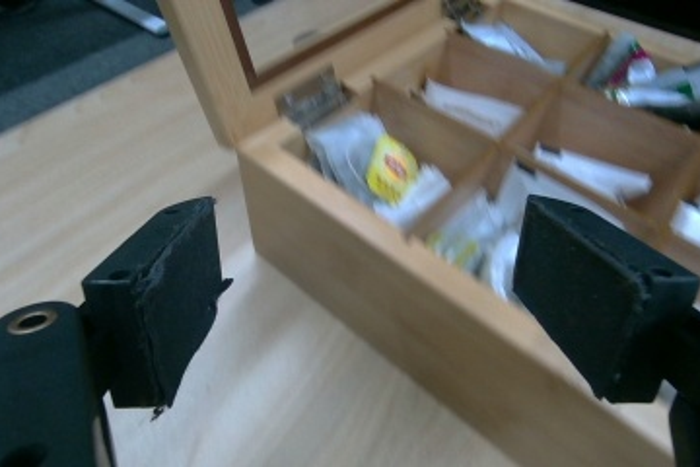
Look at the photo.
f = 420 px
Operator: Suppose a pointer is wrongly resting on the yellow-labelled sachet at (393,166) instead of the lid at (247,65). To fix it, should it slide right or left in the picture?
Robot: Left.
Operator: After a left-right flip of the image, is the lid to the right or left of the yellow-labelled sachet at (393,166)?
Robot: Right.
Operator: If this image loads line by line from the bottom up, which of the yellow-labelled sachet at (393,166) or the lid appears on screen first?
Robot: The yellow-labelled sachet.
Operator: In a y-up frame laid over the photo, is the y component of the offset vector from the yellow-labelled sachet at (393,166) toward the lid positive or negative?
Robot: Positive.
